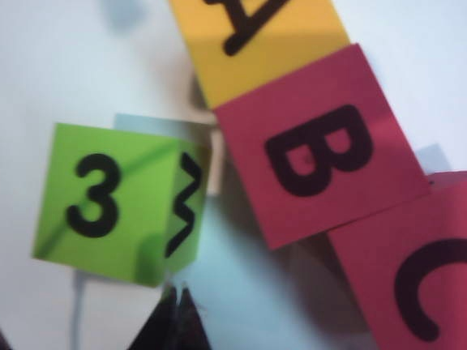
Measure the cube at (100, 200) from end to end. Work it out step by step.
True size: about 6.5 cm
Opposite edges: (45, 190), (200, 218)
Size in the image = sqrt((200 - 45)^2 + (218 - 190)^2) = 158 px
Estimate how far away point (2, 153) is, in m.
0.20
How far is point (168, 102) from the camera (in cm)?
18.4
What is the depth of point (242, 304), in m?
0.17
